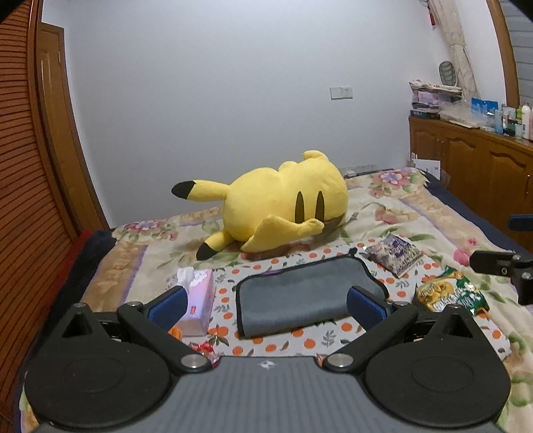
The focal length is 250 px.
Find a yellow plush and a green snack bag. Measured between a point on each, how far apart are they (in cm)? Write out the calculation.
Yellow plush: pixel (272, 208), depth ≈ 68.6 cm
Green snack bag: pixel (450, 287), depth ≈ 39.3 cm
Offset in the image plane ≈ 39.8 cm
Depth offset = 68.6 - 39.3 = 29.3 cm
Total distance = √(offset in the image plane² + depth offset²) = √(39.8² + 29.3²) = 49.4 cm
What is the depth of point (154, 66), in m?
1.290
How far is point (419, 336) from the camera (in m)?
0.084
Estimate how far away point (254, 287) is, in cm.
55.4
